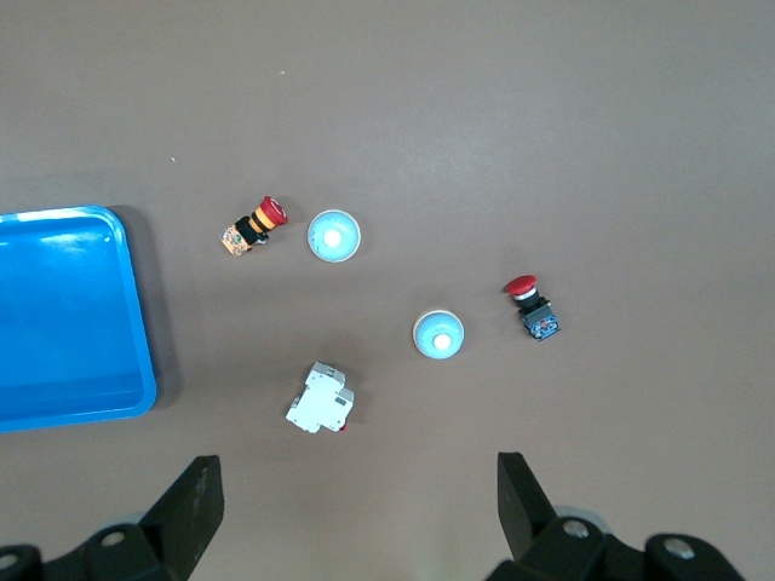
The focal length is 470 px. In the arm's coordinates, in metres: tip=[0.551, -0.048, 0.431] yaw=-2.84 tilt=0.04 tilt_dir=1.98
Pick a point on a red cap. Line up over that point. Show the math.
Red cap: at (521, 285)
Going straight down, the gripper lands at: (376, 286)
Offset right in the picture: about 0.177 m
Offset up in the picture: about 0.001 m
Picture right, in the arm's axes = (cos(yaw), sin(yaw)) = (cos(-2.84), sin(-2.84)) = (-0.955, -0.297)
Picture up, in the arm's axes = (-sin(yaw), cos(yaw)) = (0.297, -0.955)
Move = offset right * picture right + offset up * picture up = 0.177 * (-0.955, -0.297) + 0.001 * (0.297, -0.955) = (-0.169, -0.054) m
Goal = tip + move = (0.551, -0.048) + (-0.169, -0.054) = (0.382, -0.102) m
Length of the move = sqrt((-0.169)^2 + (-0.054)^2) = 0.177 m
Lined up to begin with (within 0.02 m)? 0.177 >= 0.02, so no
